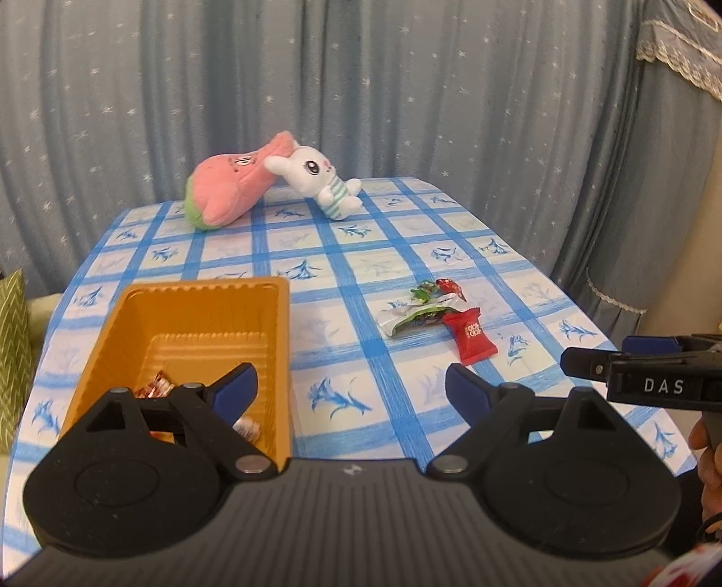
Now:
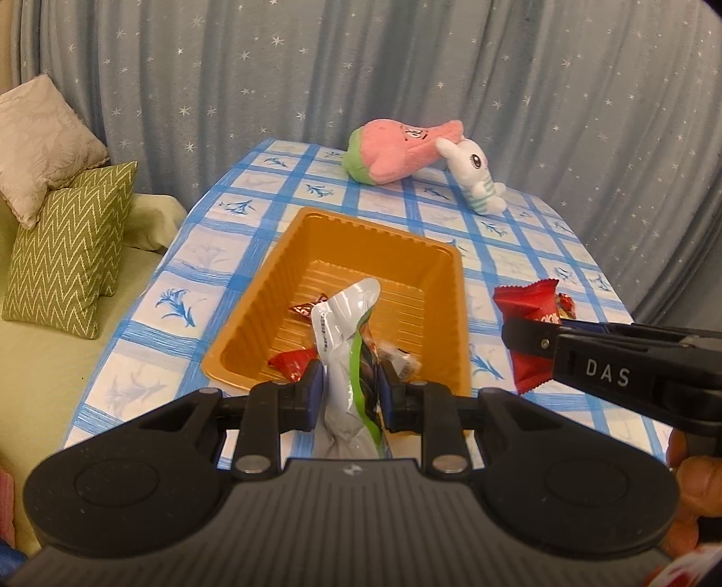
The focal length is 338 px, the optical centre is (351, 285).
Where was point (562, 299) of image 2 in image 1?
[442, 286]
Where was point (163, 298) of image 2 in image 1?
[36, 413]
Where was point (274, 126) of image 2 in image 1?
[128, 195]
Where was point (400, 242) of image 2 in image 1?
[224, 292]
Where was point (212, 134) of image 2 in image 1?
[78, 221]
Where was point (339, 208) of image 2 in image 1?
[182, 268]
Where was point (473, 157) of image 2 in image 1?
[307, 164]
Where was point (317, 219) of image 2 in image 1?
[140, 295]
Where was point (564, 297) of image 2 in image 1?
[444, 283]
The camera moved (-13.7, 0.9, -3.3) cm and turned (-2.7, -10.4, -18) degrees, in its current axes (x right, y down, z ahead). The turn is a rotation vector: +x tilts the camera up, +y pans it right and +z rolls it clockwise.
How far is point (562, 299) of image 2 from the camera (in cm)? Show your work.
Same point in image 1: (442, 286)
Lens distortion: too large to triangulate
Estimated depth ≈ 47.4 cm
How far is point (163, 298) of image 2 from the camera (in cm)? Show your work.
Same point in image 1: (36, 413)
Lens distortion: too large to triangulate
Estimated depth ≈ 35.1 cm
